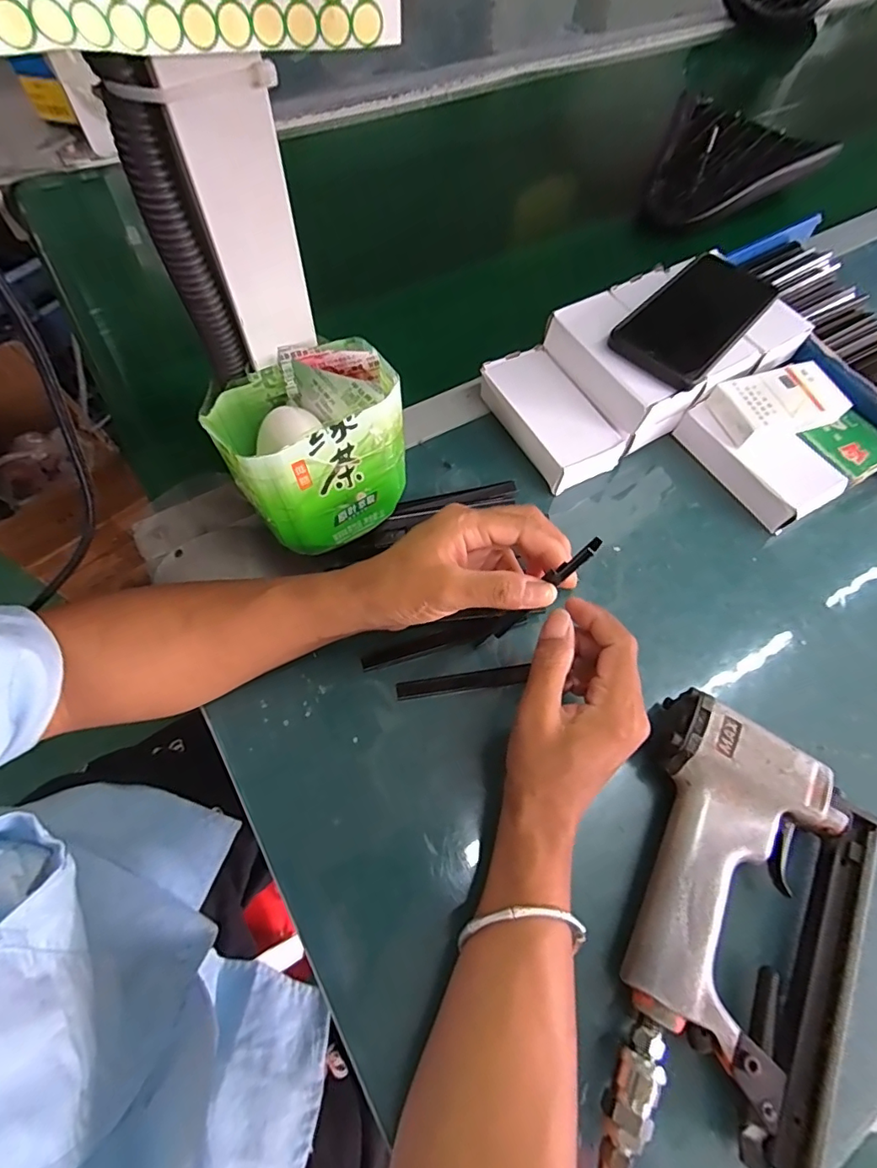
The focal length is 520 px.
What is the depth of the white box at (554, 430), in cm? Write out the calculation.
Edges: (507, 356), (596, 476)
Actual span parallel to the image plane ≈ 12.6 cm
Apparent span = √((596 - 507)² + (476 - 356)²) = 149 px
Distance = focal length · actual span / apparent span = 520 · 12.6 / 149 = 44.0 cm
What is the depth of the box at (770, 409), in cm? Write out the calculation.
Edges: (715, 420), (837, 387)
Actual span parallel to the image plane ≈ 10.4 cm
Apparent span = √((837 - 715)² + (420 - 387)²) = 126 px
Distance = focal length · actual span / apparent span = 520 · 10.4 / 126 = 42.9 cm
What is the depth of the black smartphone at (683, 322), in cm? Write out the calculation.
Edges: (741, 266), (644, 371)
Actual span parallel to the image plane ≈ 11.7 cm
Apparent span = √((741 - 644)² + (371 - 266)²) = 143 px
Distance = focal length · actual span / apparent span = 520 · 11.7 / 143 = 42.5 cm
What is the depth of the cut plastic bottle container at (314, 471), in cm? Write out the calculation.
Edges: (281, 349), (392, 514)
Actual span parallel to the image plane ≈ 12.3 cm
Apparent span = √((392 - 281)² + (514 - 349)²) = 199 px
Distance = focal length · actual span / apparent span = 520 · 12.3 / 199 = 32.1 cm
